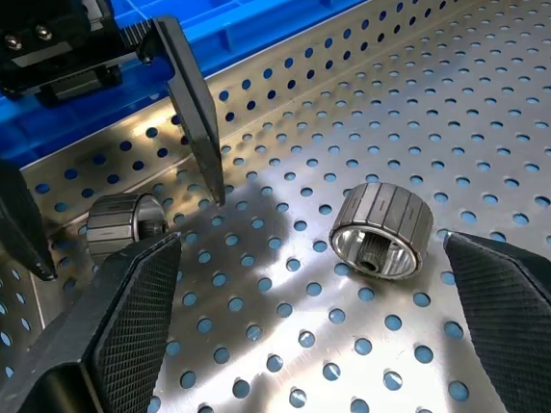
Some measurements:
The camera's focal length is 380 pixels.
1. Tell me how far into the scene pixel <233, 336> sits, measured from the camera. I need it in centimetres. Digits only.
15
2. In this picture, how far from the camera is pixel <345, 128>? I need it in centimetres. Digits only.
22
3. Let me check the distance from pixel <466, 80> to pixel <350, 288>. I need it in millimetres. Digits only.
159
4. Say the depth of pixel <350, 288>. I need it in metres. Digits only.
0.16
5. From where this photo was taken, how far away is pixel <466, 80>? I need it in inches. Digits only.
9
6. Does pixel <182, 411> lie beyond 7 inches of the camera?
No
